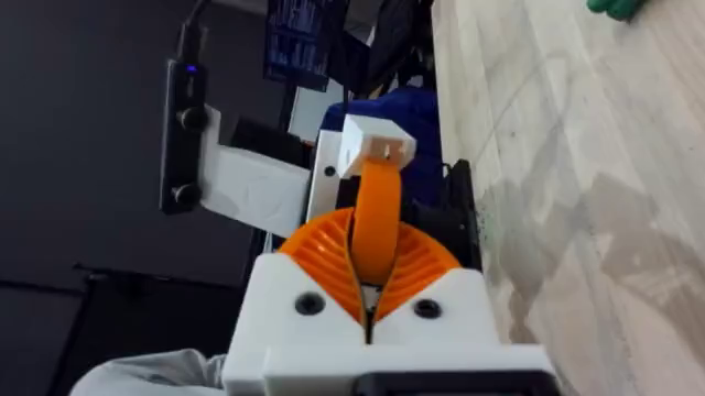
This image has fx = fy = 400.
Between the spot at column 594, row 261 and the spot at column 422, row 68, the one that comes first in depth is the spot at column 594, row 261.
The camera depth at the spot at column 382, row 64 is 113.8 cm.
The spot at column 584, row 167 appears at a camera distance of 31.2 cm.
The z-distance from the camera to the spot at column 122, row 174 is 245.7 cm.
The spot at column 175, row 67 appears at a camera distance of 30.3 cm.
Seen from the camera, the spot at column 100, row 345 lies at a depth of 185.4 cm.
The 3D distance between the spot at column 594, row 261 and the spot at column 122, row 174 comes to 270.2 cm.
